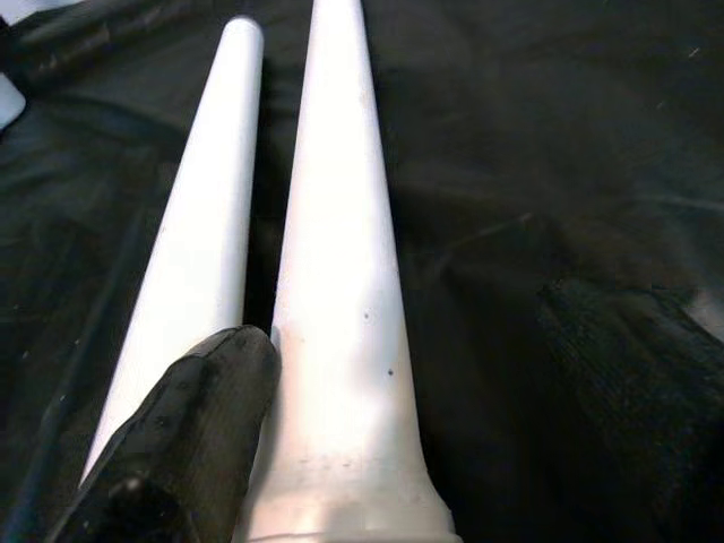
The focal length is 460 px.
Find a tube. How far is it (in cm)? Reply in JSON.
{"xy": [192, 289], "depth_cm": 13.5}
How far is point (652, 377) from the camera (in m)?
0.065
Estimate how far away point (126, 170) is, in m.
0.222
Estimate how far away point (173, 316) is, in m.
0.127
